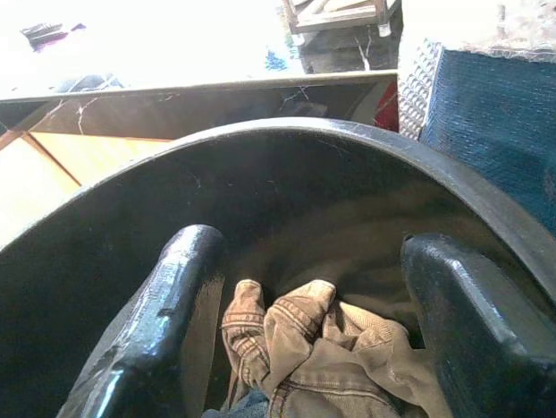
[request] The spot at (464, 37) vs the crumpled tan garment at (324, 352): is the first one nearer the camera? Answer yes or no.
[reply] yes
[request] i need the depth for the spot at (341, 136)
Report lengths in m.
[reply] roughly 0.153 m
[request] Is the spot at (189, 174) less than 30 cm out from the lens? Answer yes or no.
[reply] yes
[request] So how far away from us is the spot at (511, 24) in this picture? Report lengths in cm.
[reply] roughly 15.4 cm
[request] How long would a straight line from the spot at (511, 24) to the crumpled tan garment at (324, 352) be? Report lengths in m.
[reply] roughly 0.212 m
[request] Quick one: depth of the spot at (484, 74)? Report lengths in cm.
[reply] roughly 18.6 cm
